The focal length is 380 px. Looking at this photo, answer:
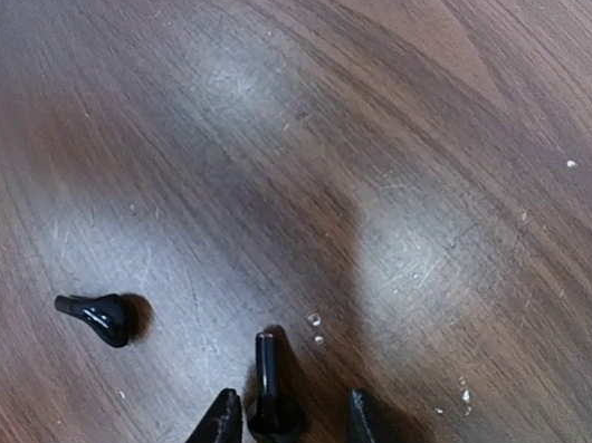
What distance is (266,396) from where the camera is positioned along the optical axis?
0.10m

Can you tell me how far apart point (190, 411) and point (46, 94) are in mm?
130

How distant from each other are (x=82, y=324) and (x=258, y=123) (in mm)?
88

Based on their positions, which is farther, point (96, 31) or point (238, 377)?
point (96, 31)

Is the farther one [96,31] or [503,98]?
[96,31]

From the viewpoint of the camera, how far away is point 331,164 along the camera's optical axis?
4.10 inches

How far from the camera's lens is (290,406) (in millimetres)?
96

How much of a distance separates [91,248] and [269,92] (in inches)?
3.02

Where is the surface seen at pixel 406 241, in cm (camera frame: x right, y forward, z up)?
(2.9, 9.9, -0.5)

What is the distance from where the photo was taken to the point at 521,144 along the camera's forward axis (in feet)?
0.32

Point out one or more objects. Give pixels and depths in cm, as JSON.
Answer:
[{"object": "black earbud", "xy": [268, 387], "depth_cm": 9.5}]

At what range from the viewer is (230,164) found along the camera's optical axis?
10.8 centimetres

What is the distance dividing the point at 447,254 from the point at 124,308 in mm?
93

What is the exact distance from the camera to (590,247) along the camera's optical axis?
90 millimetres

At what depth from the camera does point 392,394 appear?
9.5 cm

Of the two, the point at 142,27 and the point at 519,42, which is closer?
the point at 519,42

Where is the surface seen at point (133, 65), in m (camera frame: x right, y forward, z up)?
(-0.058, 0.118, 0.055)

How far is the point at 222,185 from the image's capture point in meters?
0.11
